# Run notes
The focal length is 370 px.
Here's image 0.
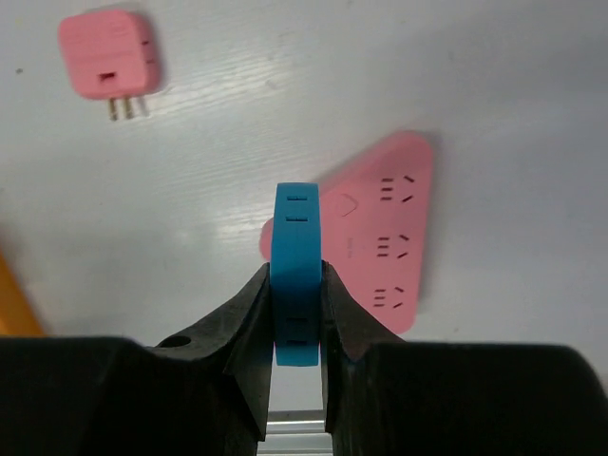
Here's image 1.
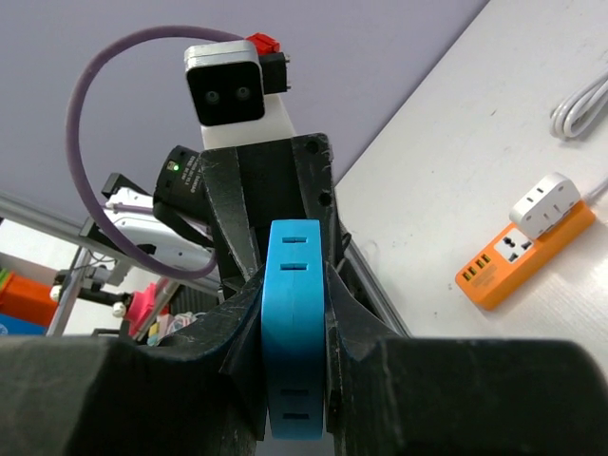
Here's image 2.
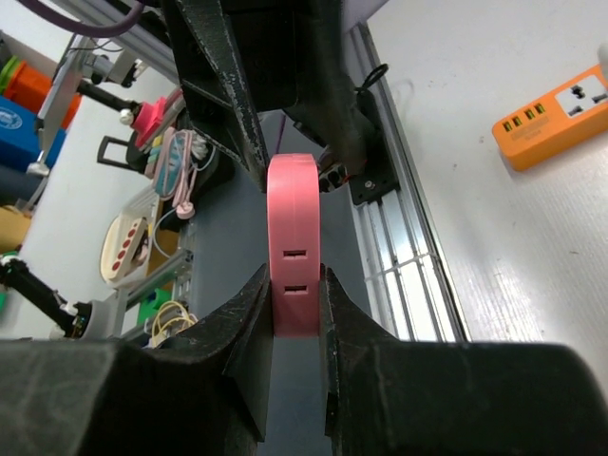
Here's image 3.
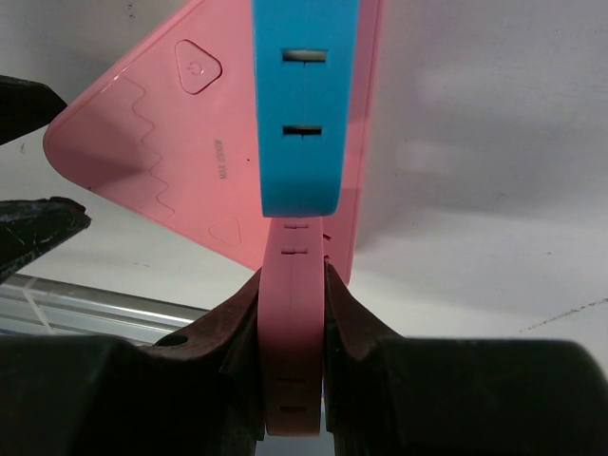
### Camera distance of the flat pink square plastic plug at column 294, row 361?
90 millimeters

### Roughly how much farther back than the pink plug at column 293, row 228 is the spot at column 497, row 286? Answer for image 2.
239 millimeters

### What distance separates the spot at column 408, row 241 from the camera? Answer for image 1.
596 millimeters

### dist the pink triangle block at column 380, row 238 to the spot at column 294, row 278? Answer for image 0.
152 millimeters

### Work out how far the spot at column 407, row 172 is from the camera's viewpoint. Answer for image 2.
484 millimeters

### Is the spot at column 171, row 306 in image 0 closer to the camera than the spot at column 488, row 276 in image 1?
yes

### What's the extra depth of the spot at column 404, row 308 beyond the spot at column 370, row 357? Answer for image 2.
374 millimeters

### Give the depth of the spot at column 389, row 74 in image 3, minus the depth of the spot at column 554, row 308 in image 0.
-152 millimeters

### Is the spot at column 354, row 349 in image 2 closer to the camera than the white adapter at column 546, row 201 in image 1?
yes

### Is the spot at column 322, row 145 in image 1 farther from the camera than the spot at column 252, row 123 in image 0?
no

